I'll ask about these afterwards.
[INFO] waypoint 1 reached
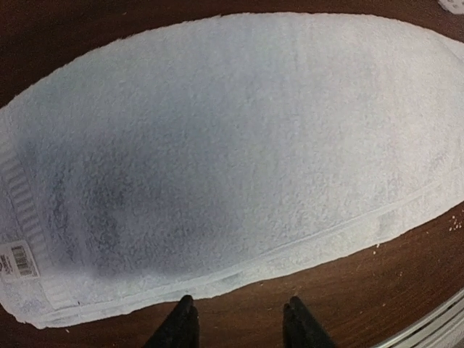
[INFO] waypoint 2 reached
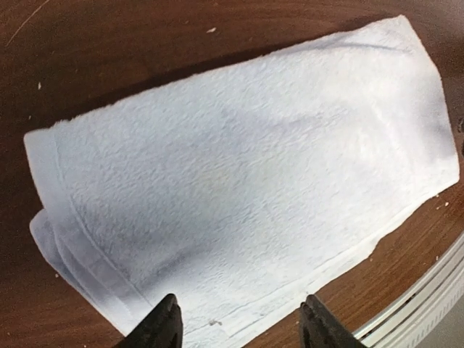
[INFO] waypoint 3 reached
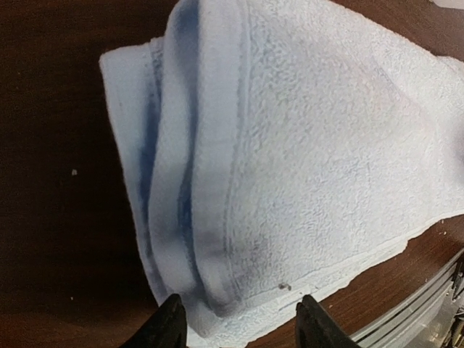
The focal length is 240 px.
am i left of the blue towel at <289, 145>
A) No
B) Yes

B

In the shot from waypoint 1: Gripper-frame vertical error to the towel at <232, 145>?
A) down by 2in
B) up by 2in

B

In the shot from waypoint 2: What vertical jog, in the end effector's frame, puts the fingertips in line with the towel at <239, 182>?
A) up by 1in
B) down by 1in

A

